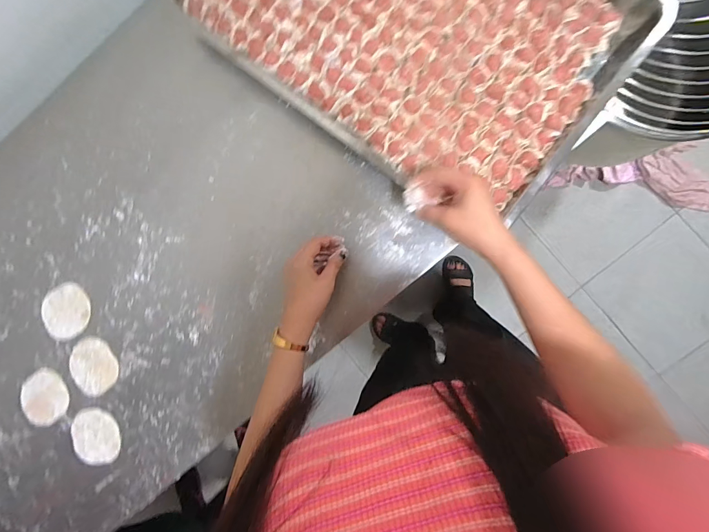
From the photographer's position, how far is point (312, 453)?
0.262 meters

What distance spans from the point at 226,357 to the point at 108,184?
334mm

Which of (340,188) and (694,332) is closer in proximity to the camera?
(340,188)

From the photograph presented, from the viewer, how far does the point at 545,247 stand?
50.67 inches

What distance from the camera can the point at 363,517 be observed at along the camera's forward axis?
0.215m

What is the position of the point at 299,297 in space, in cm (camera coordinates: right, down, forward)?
(-7.0, 4.0, 46.3)

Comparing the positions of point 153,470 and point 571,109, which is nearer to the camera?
point 571,109

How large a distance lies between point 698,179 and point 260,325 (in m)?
1.516

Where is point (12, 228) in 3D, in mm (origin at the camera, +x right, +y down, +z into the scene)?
(-555, -61, 590)

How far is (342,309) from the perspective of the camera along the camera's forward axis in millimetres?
558

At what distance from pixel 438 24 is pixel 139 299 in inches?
23.80

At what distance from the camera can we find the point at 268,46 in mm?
521

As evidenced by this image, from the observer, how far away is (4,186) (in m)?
0.593

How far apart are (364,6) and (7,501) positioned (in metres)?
0.962

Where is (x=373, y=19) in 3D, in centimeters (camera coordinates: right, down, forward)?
(2.7, -34.5, 51.0)

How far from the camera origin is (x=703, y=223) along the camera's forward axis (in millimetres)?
1242

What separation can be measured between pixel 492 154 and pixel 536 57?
0.140 meters

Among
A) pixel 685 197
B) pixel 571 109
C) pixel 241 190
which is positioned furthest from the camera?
pixel 685 197

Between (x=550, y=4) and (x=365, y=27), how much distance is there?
0.246 meters

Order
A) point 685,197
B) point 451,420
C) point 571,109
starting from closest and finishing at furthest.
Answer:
point 451,420 < point 571,109 < point 685,197

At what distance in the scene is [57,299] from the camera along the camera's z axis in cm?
59.6

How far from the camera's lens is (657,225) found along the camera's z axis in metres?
1.253
